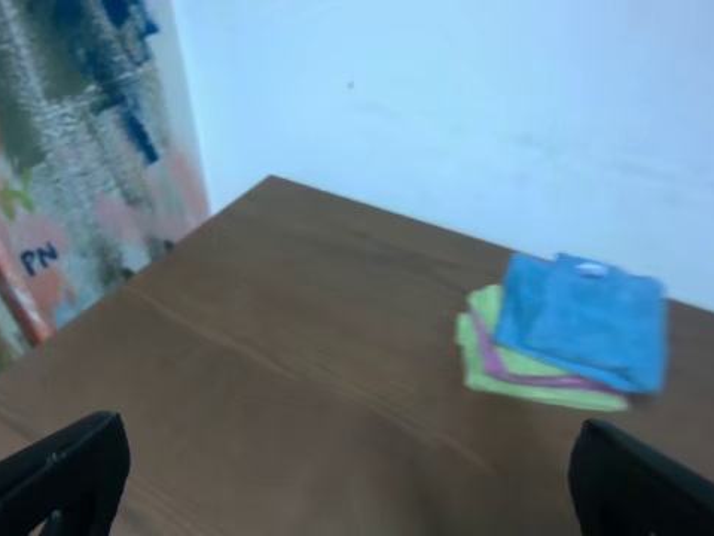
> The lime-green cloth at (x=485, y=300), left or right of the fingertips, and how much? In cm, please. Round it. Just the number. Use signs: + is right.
15
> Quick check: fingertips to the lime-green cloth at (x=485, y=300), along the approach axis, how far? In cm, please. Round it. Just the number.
38
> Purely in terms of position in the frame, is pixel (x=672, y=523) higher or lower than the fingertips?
lower
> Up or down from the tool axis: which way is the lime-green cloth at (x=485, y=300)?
down
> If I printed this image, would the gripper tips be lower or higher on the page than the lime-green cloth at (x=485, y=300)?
lower
